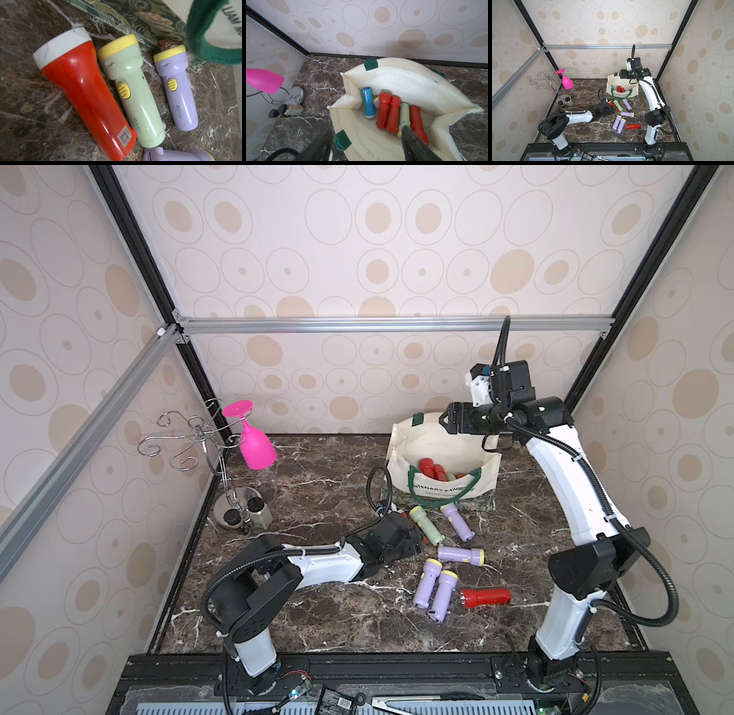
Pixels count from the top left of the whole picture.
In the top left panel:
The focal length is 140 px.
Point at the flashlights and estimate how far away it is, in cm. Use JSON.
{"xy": [133, 92], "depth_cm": 14.8}
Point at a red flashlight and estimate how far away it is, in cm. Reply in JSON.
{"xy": [86, 96], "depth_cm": 11.8}
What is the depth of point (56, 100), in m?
0.134
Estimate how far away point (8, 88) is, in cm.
11.3
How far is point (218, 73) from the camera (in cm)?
37.8
